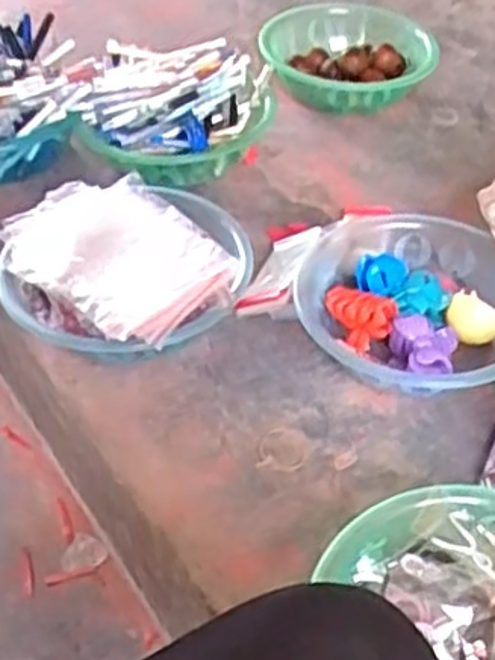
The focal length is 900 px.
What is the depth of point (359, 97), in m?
1.179
